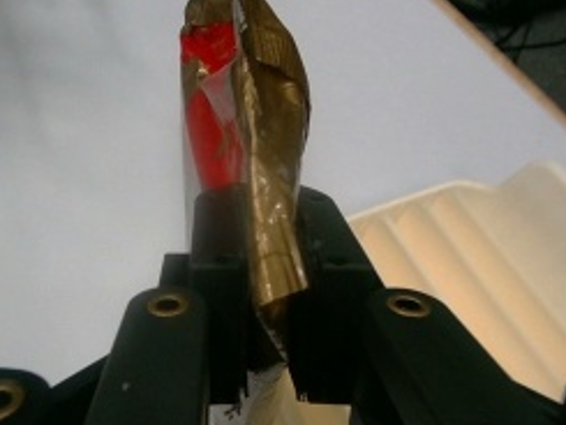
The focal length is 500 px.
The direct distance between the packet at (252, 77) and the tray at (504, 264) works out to 9.5 inches.
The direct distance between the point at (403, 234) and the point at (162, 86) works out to 8.7 inches.
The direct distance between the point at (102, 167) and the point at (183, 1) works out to 8.0 inches.
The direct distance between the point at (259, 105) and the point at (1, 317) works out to 10.0 inches.
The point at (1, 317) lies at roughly 10.7 inches from the camera.
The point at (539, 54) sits 64.2 inches from the camera.
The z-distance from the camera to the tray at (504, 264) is 11.5 inches.
